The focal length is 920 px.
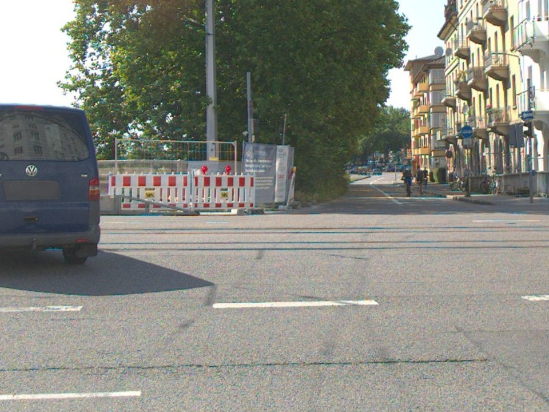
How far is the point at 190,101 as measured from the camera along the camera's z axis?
3462 centimetres

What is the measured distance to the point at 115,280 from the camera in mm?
10508

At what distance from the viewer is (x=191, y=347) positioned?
7.30 metres

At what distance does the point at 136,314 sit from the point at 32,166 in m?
2.90

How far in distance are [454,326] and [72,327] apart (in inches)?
128

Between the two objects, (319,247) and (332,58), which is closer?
(319,247)

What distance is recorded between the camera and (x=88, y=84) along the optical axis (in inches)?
1558

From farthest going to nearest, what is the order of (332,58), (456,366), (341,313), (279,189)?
1. (332,58)
2. (279,189)
3. (341,313)
4. (456,366)

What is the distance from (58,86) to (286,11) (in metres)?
10.7

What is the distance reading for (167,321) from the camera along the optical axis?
8138mm

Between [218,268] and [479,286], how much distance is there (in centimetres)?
327

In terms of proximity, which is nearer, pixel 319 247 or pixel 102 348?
pixel 102 348

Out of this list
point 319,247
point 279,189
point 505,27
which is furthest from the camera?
point 505,27

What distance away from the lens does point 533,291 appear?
9603 millimetres

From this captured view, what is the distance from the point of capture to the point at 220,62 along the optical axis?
36355 millimetres

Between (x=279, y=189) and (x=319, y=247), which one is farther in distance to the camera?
(x=279, y=189)

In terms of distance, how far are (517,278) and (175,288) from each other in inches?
150

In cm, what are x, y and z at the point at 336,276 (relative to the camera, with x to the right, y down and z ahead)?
(71, 77, 1060)

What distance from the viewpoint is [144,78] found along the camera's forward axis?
115ft

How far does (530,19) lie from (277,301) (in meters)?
45.3

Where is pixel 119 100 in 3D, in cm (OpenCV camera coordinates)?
(-638, -414, 3803)

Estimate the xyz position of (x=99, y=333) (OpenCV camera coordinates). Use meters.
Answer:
(-1.45, 1.01, 7.78)

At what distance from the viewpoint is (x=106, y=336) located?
297 inches
